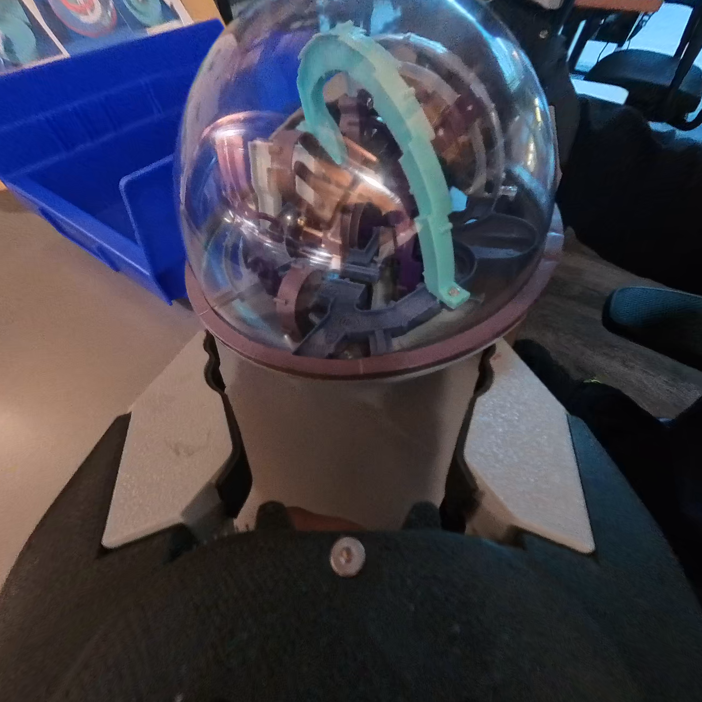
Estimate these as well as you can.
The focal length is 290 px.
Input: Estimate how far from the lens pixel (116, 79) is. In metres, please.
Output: It's about 0.264 metres away.
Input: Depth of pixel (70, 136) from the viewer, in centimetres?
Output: It's 25.5 centimetres away.
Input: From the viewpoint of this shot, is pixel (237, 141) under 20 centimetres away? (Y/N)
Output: Y.
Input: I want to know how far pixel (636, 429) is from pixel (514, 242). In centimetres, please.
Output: Somewhere around 34.8 centimetres.
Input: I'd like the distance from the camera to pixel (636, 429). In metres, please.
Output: 0.306 metres, roughly.
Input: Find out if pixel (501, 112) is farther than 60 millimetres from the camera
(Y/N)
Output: Y.
